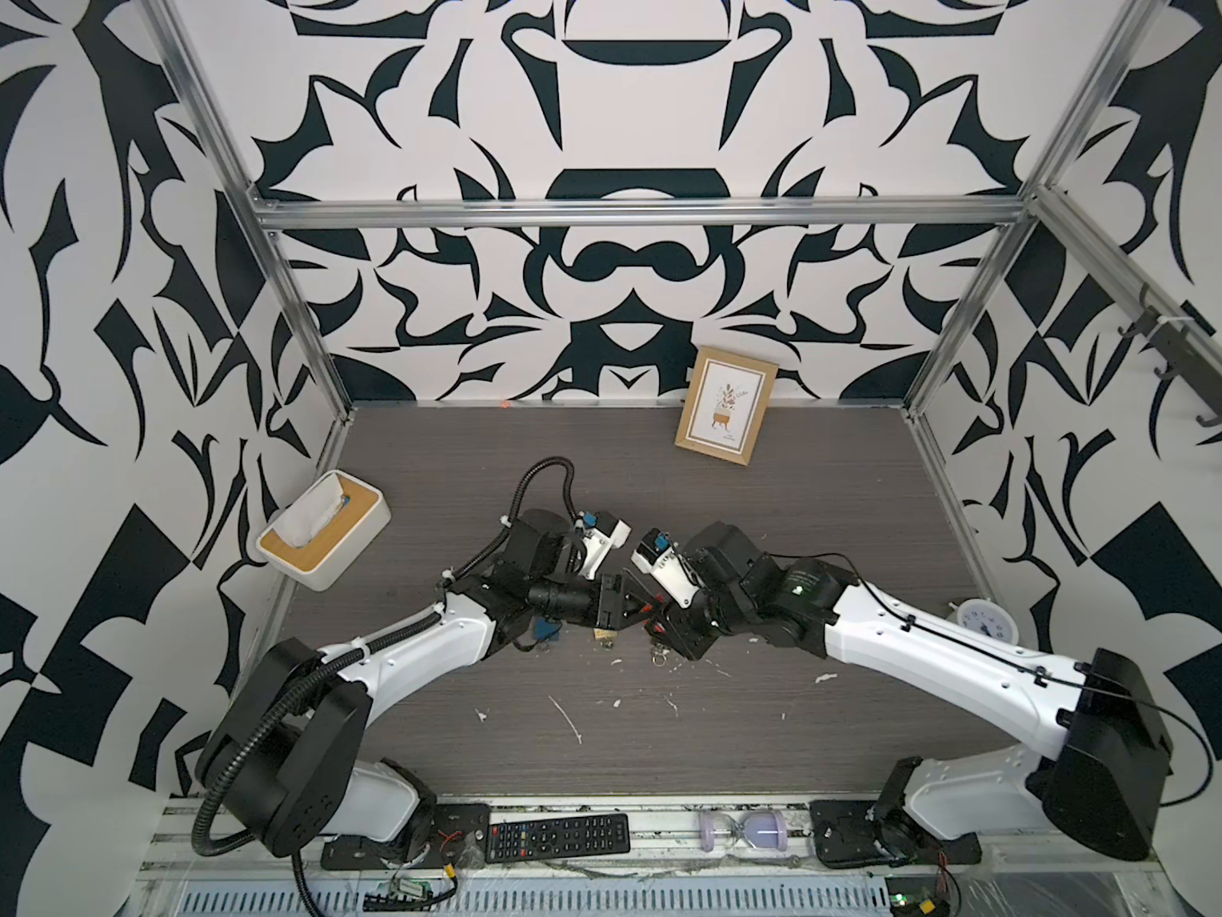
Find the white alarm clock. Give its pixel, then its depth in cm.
(988, 615), 92.4 cm
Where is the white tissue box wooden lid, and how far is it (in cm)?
(309, 542), 97.2 cm
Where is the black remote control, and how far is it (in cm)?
(534, 839), 73.8 cm
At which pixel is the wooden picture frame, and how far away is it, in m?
(728, 402), 1.116 m
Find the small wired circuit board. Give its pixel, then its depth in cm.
(412, 895), 71.4 cm
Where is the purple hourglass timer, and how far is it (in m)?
(767, 830), 0.734 m
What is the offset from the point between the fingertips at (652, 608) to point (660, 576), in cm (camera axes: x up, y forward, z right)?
5.7, -8.3, 0.4
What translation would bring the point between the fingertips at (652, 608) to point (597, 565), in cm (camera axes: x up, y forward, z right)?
6.4, -4.7, -7.1
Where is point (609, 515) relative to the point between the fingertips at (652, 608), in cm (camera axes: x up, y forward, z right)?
12.2, 0.0, -5.6
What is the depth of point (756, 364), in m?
1.097
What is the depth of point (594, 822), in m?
0.748
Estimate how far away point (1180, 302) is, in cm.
71.4
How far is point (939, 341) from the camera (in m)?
1.169
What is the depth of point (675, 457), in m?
1.159
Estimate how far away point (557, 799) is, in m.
0.782
